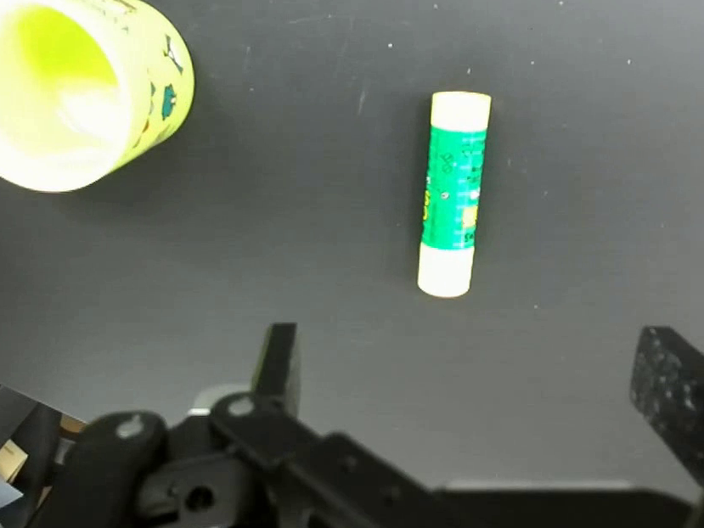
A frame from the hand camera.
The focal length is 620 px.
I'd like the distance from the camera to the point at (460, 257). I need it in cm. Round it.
approximately 36 centimeters
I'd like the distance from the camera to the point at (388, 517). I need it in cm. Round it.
approximately 8 centimeters
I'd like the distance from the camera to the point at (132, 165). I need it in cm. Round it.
approximately 39 centimeters
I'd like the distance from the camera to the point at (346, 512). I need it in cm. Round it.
approximately 8 centimeters
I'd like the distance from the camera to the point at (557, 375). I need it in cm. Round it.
approximately 42 centimeters
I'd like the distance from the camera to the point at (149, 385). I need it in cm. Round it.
approximately 45 centimeters
